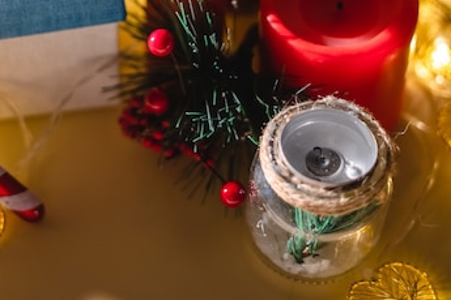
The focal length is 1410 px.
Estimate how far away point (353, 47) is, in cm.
58.7
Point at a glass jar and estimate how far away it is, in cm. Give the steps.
Location: (319, 188)
Edge pixels: (300, 278), (339, 98)
Size in the image = √((339 - 300)² + (278 - 98)²) = 184 px
Real size ≈ 7.3 cm
Distance = focal length · real size / size in the image = 1410 · 7.3 / 184 = 55.9 cm
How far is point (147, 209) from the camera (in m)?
0.61
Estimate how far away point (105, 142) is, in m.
0.64
